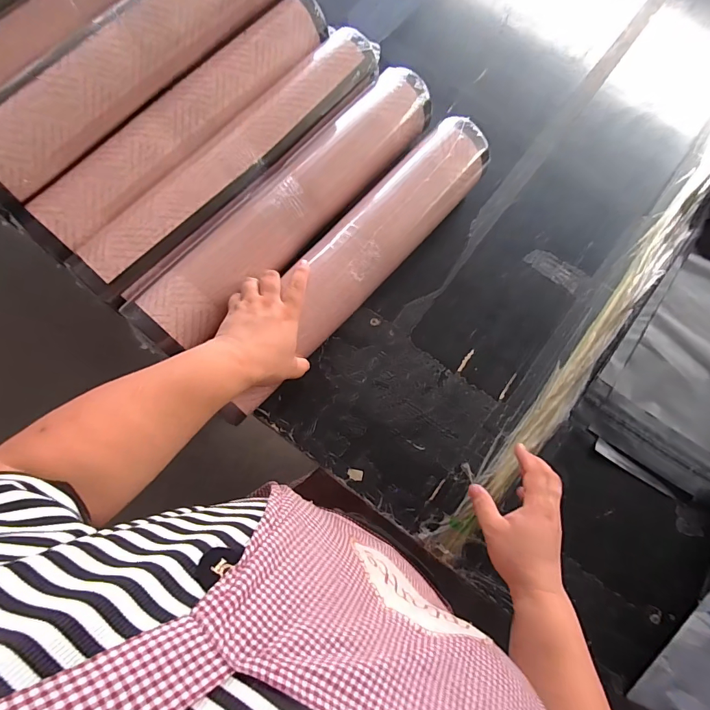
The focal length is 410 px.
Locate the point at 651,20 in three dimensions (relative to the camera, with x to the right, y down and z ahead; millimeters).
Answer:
(477, -533, 738)

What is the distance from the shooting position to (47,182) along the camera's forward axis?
18.81 inches

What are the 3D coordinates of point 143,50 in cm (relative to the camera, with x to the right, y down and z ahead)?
(-24.2, -34.2, 48.7)

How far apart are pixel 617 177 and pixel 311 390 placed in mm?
564

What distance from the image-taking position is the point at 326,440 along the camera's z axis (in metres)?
0.52

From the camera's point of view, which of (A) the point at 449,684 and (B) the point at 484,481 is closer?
(A) the point at 449,684

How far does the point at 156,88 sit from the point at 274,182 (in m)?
0.18

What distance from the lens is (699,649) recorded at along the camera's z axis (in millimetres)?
471

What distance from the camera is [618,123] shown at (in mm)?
698

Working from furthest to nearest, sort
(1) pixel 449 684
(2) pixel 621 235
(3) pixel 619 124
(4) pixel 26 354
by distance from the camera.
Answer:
(4) pixel 26 354
(3) pixel 619 124
(2) pixel 621 235
(1) pixel 449 684

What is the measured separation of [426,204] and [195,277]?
301 millimetres

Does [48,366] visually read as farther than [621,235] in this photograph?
Yes

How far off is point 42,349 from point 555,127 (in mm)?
2044

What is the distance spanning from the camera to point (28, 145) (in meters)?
0.45

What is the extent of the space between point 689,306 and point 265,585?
2.250ft

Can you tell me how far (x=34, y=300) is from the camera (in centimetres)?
166.5

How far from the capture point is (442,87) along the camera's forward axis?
0.68 m

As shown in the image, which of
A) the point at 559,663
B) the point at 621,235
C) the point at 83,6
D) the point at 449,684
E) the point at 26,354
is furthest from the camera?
the point at 26,354

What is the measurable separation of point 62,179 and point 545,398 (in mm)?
666

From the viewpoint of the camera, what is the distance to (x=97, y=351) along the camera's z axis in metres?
1.93

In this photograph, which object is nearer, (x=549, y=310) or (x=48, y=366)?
(x=549, y=310)

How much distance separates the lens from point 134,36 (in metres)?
0.47

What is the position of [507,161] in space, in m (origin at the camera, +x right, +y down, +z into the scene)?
(0.228, -0.286, 0.657)
